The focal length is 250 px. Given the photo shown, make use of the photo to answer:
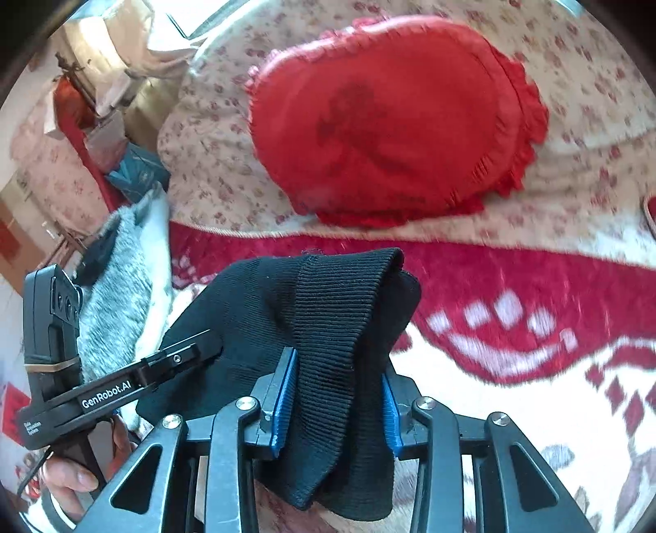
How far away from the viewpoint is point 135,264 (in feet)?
1.270

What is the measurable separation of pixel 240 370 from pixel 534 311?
208 millimetres

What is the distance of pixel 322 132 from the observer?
0.270 meters

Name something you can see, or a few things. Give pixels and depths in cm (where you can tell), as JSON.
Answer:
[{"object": "shaggy grey throw", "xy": [119, 287], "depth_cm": 36.3}, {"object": "band", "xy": [340, 320]}, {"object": "fluffy red-and-white plush blanket", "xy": [513, 328], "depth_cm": 14.6}, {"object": "soft red cloth pillow", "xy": [390, 119], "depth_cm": 23.0}]

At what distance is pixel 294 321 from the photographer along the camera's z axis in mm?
123

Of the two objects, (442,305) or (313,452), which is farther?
(442,305)

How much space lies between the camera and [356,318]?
10.0cm

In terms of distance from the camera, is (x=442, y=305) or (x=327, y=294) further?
(x=442, y=305)

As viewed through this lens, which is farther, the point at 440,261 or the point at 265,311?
the point at 440,261

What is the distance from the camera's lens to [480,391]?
0.439 ft

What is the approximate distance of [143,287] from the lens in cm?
37.5

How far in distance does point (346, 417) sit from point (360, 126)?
290mm

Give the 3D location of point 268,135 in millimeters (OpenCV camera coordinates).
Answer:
(-88, -223, 307)

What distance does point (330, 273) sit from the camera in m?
0.116

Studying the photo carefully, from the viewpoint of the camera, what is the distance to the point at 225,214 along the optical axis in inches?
21.53

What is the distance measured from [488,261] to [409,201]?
14.0cm

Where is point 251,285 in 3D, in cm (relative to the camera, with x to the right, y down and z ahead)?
(-5.0, -0.3, 15.6)

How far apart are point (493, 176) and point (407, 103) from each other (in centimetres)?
13.7
